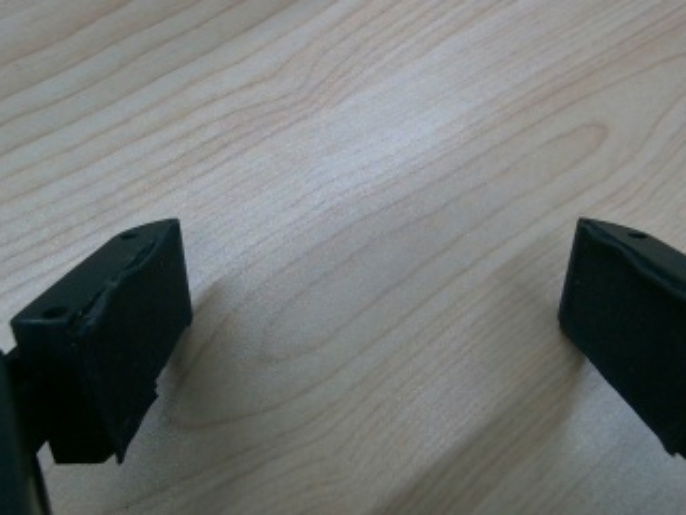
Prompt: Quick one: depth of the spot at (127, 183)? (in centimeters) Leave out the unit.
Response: 11.3

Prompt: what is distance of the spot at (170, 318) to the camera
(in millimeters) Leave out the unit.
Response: 84

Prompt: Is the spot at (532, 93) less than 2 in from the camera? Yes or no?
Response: no

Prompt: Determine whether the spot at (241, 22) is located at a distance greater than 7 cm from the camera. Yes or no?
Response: yes

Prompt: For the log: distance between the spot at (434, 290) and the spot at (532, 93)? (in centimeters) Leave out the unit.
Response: 6.6

